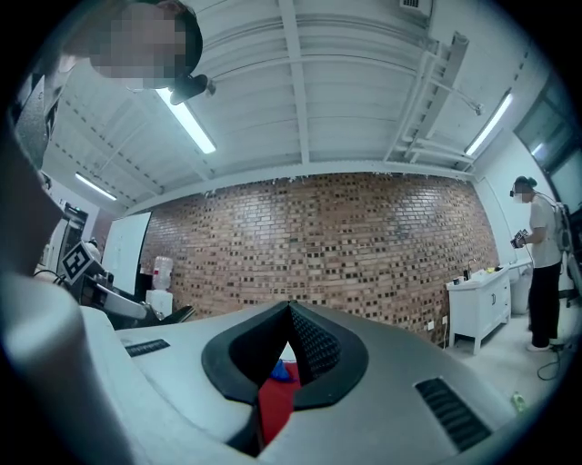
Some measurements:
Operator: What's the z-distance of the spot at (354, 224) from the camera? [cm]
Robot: 194.9 centimeters
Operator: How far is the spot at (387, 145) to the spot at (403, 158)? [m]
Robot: 0.528 meters
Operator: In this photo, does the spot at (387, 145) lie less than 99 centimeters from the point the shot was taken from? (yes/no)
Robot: No
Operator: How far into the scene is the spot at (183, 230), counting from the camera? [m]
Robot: 2.362 meters
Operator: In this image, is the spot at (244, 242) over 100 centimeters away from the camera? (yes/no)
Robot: Yes
